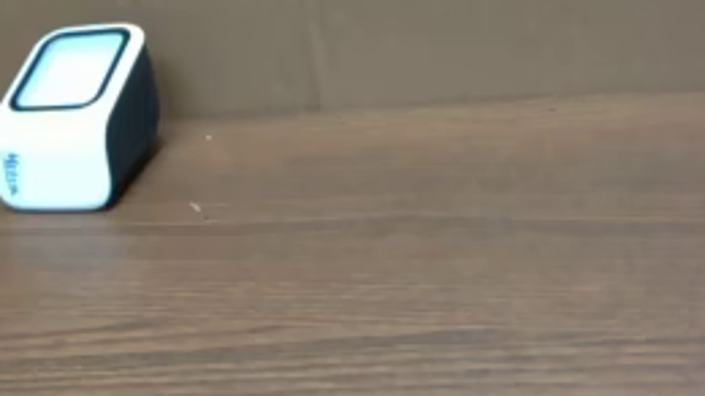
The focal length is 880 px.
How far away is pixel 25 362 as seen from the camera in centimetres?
43.1

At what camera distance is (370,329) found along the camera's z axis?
1.388 feet

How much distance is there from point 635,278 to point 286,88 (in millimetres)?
317

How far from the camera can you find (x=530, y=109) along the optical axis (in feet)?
2.022

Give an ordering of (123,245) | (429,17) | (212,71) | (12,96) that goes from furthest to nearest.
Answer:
(212,71)
(429,17)
(12,96)
(123,245)

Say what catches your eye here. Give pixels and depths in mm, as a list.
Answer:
- white scanner (74, 112): 551 mm

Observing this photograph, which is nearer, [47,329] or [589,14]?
[47,329]

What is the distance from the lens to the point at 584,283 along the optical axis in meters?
0.437

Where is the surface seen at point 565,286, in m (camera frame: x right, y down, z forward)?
(0.099, 0.041, 0.437)

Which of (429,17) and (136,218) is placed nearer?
(136,218)

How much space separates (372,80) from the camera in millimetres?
649

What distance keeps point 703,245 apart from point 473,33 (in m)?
0.231

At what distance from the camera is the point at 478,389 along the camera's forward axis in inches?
14.99

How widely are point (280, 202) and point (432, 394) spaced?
0.655 feet

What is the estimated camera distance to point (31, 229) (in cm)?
55.4

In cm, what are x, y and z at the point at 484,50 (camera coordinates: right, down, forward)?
(9.0, -10.3, 62.1)

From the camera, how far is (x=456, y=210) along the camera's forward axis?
0.510m

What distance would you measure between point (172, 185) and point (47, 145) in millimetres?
87
